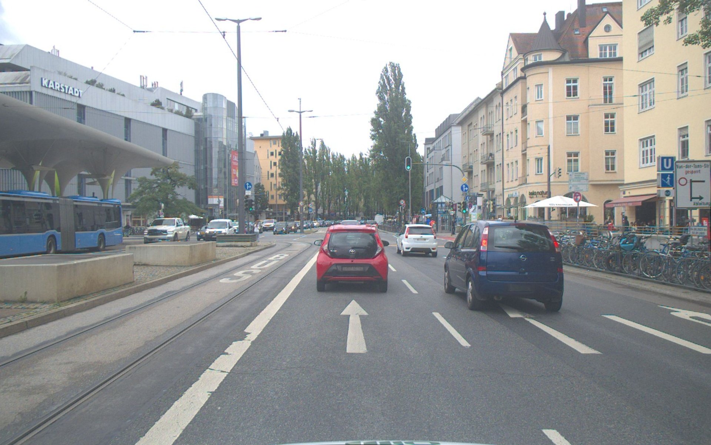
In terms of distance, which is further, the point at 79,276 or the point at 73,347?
the point at 79,276

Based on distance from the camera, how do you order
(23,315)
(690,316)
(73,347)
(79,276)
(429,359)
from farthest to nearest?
(79,276)
(690,316)
(23,315)
(73,347)
(429,359)

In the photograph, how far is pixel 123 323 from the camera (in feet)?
29.8

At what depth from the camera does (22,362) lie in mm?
6523

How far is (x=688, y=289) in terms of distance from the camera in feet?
45.0

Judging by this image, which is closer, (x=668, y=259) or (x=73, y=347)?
(x=73, y=347)

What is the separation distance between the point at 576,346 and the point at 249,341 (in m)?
4.19

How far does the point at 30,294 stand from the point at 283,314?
14.9 ft

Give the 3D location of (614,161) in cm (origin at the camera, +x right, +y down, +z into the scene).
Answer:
(2669, -573, 6306)

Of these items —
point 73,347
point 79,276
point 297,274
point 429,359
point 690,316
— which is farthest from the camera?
point 297,274

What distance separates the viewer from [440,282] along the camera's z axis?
15735mm

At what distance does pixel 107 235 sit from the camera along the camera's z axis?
36.1 metres

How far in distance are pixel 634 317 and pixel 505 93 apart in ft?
233

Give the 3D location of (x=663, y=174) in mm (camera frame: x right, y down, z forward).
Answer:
(15096, -2105, 29906)

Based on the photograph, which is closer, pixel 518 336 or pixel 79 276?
pixel 518 336

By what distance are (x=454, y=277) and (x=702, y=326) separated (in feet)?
15.9

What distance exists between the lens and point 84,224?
3306 centimetres

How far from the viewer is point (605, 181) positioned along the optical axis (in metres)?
63.0

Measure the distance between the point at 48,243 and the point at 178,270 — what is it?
15.2 m

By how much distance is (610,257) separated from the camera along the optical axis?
18161mm

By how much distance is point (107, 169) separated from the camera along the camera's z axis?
47.9 m

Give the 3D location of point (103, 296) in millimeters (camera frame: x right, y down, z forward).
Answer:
(-4978, 1432, 11549)

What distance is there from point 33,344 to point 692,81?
37.9m
